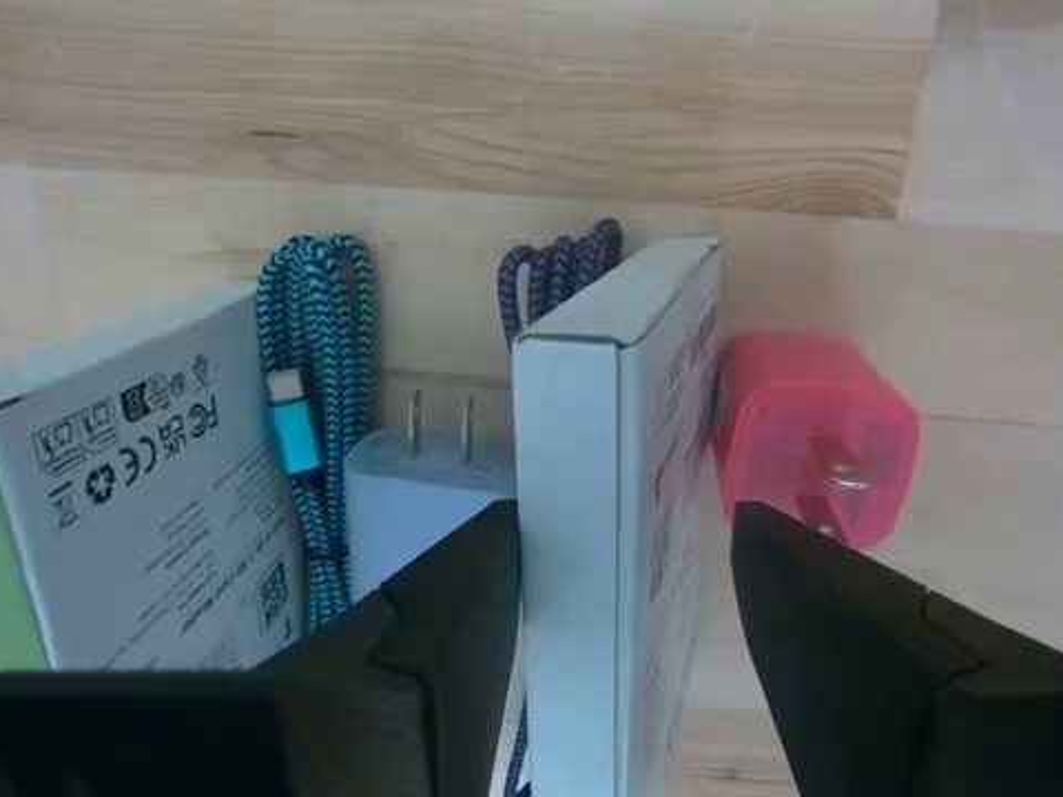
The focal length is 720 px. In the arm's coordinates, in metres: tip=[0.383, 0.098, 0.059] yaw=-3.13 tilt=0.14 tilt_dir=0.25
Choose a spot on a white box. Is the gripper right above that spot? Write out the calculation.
White box: at (94, 461)
Spot straight below the gripper: (629, 524)
Offset right in the image ≈ -0.089 m
Offset up in the image ≈ 0.005 m
Image right, in the arm's axes = (cos(yaw), sin(yaw)) = (cos(-3.13), sin(-3.13)) = (-1.000, -0.012)
Image up, in the arm's axes = (-sin(yaw), cos(yaw)) = (0.012, -1.000)
Move = offset right * image right + offset up * image up = -0.089 * (-1.000, -0.012) + 0.005 * (0.012, -1.000) = (0.089, -0.004) m
New position = tip + move = (0.383, 0.098) + (0.089, -0.004) = (0.472, 0.094) m
Distance to move = sqrt(0.089^2 + (-0.004)^2) = 0.089 m
Lined up (within 0.02 m)? 0.089 >= 0.02, so no
